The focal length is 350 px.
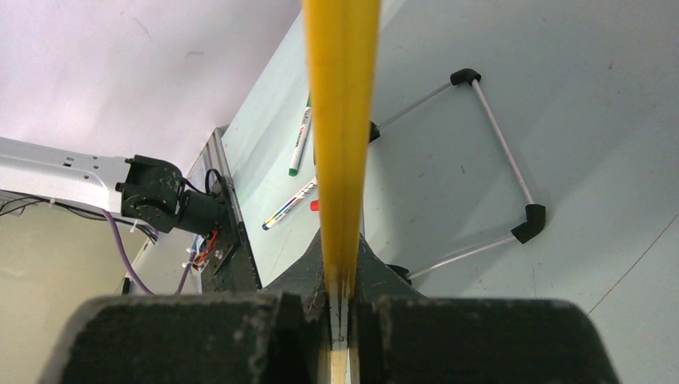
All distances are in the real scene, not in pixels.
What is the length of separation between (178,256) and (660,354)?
0.688m

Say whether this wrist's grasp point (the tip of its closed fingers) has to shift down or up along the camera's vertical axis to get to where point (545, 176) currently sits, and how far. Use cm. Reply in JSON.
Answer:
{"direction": "up", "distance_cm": 2.8}

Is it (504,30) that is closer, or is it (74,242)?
(504,30)

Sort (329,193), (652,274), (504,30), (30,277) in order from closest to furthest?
1. (329,193)
2. (652,274)
3. (504,30)
4. (30,277)

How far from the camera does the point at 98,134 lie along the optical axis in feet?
2.336

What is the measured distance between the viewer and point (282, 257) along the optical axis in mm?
398

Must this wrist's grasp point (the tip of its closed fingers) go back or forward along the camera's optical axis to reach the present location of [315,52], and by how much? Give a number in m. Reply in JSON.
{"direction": "back", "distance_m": 0.099}

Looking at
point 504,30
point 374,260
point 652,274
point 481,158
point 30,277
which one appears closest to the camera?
point 374,260

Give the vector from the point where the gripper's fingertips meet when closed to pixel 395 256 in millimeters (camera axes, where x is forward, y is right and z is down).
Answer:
(128, 43, 34)

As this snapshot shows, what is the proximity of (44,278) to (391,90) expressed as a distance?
3.286 ft

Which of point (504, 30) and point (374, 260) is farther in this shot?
point (504, 30)

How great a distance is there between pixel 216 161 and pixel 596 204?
0.647m

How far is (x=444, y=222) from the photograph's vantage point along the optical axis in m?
0.255

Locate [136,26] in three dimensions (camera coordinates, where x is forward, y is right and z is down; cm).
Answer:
(63.4, -38.3, -31.0)

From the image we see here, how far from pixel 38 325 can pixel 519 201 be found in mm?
1196

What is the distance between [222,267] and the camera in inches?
19.52

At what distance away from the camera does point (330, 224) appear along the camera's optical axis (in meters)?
0.073

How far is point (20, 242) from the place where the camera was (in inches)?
31.50

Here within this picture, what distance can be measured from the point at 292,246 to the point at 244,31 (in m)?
0.522

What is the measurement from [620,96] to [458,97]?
4.50 inches

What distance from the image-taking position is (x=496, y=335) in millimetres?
32

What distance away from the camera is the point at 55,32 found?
595mm

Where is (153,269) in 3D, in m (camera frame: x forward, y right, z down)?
(0.758, -0.419, 0.168)

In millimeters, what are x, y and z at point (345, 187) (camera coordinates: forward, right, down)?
(66, 1, -1)

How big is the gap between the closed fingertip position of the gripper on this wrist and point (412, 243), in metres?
0.133

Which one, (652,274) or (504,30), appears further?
(504,30)

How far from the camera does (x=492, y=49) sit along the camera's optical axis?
0.930 feet
